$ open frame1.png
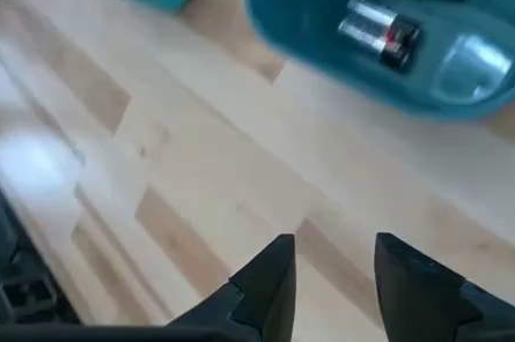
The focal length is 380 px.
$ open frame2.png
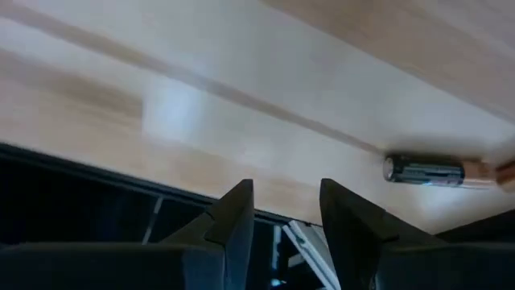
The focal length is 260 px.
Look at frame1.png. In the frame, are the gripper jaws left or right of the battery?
left
